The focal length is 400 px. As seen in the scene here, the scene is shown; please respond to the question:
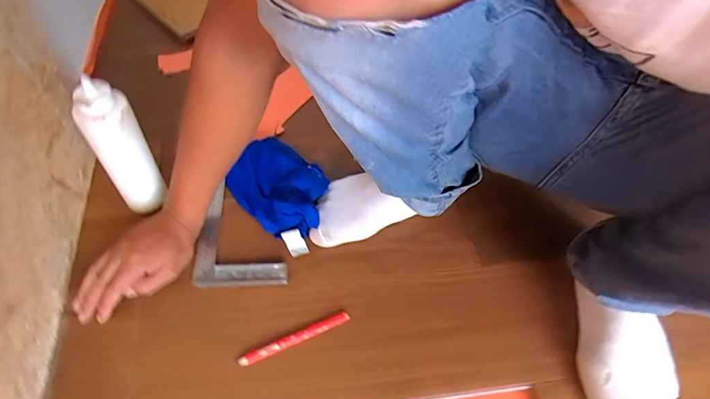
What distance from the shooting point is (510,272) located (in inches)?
22.24

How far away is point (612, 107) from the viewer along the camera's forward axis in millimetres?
385

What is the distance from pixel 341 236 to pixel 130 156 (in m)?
0.293

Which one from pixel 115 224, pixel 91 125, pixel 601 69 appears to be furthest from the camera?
pixel 115 224

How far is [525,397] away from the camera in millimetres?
470

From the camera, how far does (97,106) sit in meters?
0.413

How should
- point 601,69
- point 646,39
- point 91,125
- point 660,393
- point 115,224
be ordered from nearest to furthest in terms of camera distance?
point 646,39 < point 601,69 < point 91,125 < point 660,393 < point 115,224

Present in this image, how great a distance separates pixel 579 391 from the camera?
0.474 meters

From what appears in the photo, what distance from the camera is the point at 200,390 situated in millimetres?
418

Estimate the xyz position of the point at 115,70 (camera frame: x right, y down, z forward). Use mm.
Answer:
(-475, -255, 747)

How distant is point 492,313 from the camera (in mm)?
534

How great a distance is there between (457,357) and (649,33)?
392mm

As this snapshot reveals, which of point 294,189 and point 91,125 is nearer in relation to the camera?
point 91,125

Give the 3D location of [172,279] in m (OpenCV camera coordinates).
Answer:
(-0.237, 0.104, 0.483)

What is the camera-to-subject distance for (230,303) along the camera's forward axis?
1.633ft

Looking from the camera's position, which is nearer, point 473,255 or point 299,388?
point 299,388

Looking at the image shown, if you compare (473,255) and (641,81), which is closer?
(641,81)

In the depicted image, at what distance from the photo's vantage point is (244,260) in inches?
20.50

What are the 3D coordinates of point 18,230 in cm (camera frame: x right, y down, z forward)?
(-37.1, 3.4, 39.5)

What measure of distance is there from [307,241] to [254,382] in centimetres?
19.6

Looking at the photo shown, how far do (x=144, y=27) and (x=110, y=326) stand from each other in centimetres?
67.3

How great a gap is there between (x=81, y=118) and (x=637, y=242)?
1.939ft

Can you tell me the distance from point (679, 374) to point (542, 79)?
1.300ft
